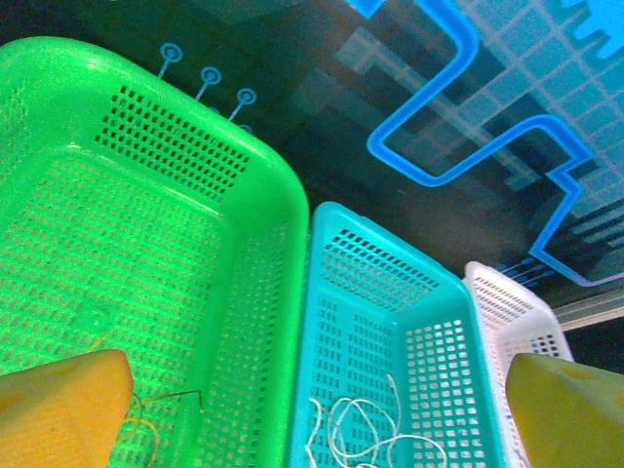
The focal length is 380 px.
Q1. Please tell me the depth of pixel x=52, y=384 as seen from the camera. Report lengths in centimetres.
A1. 7.3

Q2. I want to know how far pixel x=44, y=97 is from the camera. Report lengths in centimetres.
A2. 28.8

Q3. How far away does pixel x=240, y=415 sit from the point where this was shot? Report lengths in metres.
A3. 0.281

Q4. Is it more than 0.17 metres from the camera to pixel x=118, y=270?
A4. yep

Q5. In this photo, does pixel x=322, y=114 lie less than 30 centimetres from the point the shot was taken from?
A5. nope

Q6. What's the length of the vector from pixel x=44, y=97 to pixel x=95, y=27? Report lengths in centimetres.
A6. 7.0

